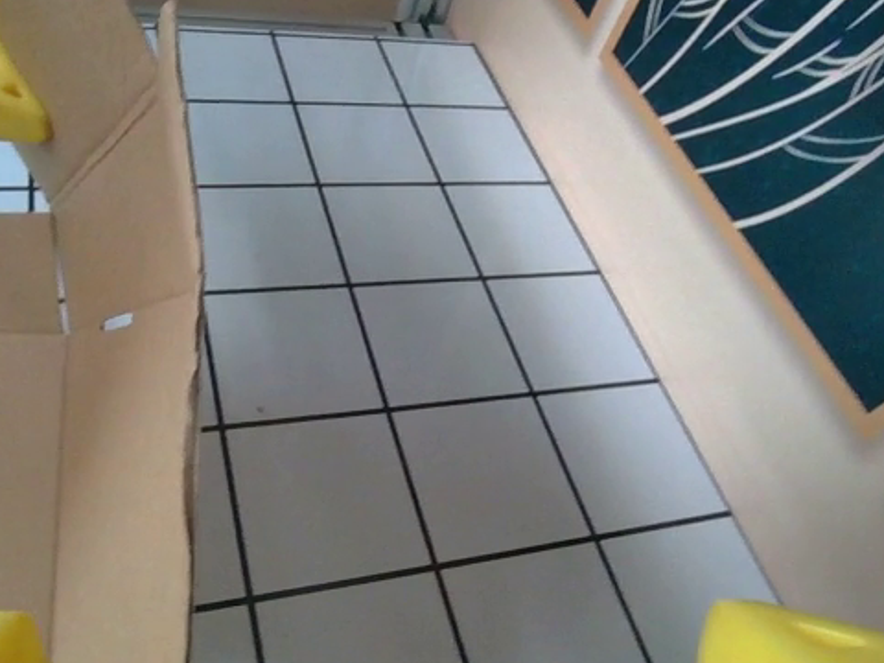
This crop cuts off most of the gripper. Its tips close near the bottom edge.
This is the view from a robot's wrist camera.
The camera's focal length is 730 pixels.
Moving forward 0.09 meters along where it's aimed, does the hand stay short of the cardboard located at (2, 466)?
Yes

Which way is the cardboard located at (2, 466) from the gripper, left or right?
Left

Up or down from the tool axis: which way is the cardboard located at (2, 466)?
Down

